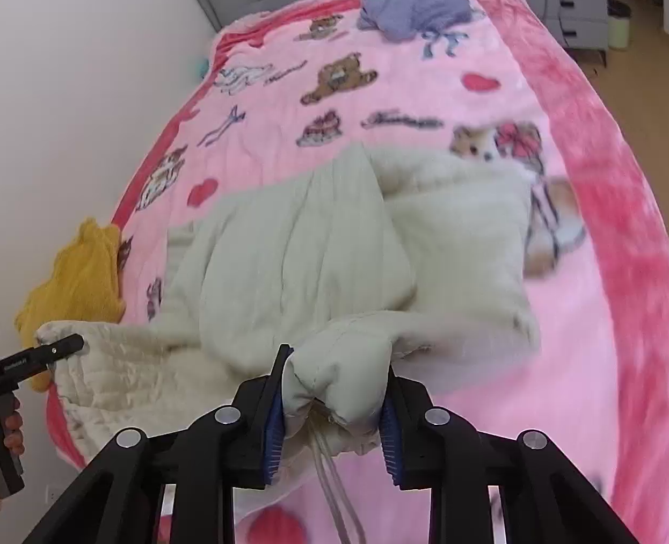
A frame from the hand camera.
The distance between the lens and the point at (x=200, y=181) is 706 millimeters.
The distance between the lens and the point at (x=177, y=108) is 1299 millimeters.
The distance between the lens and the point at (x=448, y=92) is 530 millimeters.
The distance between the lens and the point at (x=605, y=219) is 305 millimeters.
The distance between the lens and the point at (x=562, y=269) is 304 millimeters.
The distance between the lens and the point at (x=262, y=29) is 1151 millimeters.
